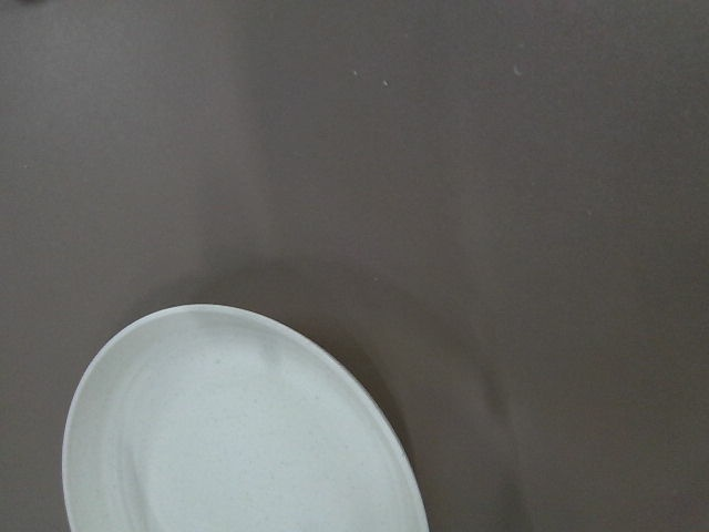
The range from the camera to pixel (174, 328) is 24 centimeters.
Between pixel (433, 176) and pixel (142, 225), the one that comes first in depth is pixel (433, 176).
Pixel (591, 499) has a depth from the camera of 20 centimeters.
